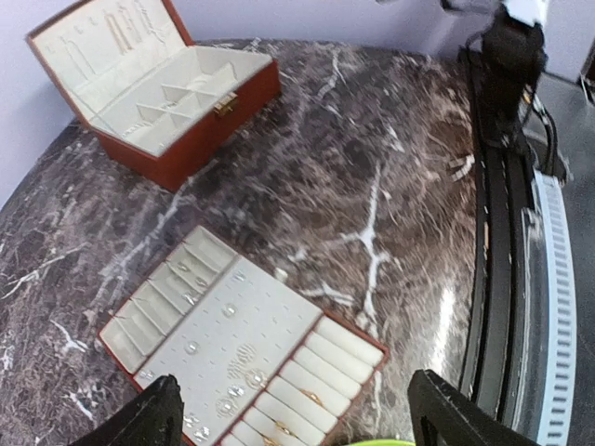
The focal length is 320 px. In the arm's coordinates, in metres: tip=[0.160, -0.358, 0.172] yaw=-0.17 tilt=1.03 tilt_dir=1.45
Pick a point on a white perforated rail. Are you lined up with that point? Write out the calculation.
White perforated rail: pixel (559, 231)
Going straight down, the gripper lands at: (313, 407)
Error right in the image ≈ 0.290 m
Error up in the image ≈ 0.140 m
Image right, in the arm's axes = (cos(yaw), sin(yaw)) = (cos(-0.17), sin(-0.17)) = (0.986, -0.169)
Image up, in the arm's axes = (-sin(yaw), cos(yaw)) = (0.169, 0.986)
Move = error right × image right + error up × image up = 0.290 × (0.986, -0.169) + 0.140 × (0.169, 0.986) = (0.310, 0.089) m
Goal = tip + move = (0.160, -0.358) + (0.310, 0.089) = (0.470, -0.269) m
Length of the move = √(0.310² + 0.089²) = 0.323 m
Lined up (within 0.02 m)? 0.323 ≥ 0.02, so no
